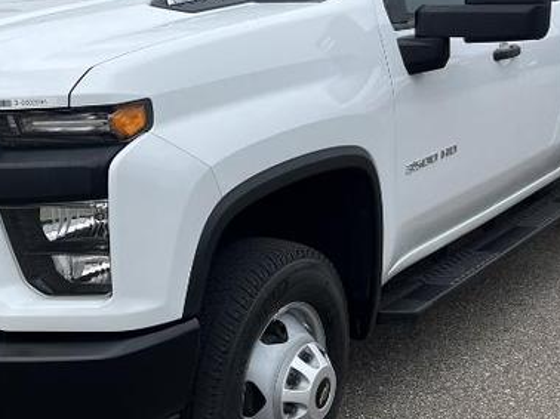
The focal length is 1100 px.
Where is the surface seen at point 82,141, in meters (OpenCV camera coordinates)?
(-0.45, -0.16, 2.48)

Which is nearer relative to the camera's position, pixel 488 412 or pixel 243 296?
pixel 243 296

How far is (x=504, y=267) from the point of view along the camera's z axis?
5733 millimetres

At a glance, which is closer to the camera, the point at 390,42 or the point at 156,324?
the point at 156,324

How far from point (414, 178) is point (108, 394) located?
4.99ft

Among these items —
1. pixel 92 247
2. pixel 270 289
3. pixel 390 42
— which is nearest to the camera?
pixel 92 247

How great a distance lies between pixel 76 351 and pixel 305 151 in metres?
0.91

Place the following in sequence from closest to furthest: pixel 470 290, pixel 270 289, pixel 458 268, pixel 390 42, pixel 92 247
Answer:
pixel 92 247 → pixel 270 289 → pixel 390 42 → pixel 458 268 → pixel 470 290

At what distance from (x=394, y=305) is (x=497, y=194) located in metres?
0.97

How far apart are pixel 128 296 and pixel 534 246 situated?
400cm

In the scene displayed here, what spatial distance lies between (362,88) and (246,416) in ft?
3.38

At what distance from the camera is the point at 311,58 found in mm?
3155

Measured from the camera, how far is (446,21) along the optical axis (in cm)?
342

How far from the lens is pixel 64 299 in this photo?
2502 millimetres

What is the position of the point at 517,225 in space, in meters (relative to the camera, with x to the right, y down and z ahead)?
(1.02, 0.07, 4.89)

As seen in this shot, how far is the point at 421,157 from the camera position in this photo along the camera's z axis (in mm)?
3697

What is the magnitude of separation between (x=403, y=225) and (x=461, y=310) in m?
1.46

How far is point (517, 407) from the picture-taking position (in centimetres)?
403

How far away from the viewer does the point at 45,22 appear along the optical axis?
296 centimetres

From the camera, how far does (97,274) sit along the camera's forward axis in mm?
2508

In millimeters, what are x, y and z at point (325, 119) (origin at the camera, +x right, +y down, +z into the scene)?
(126, -256, 3121)

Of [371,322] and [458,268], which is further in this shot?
[458,268]

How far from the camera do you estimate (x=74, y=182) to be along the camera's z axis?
243 cm
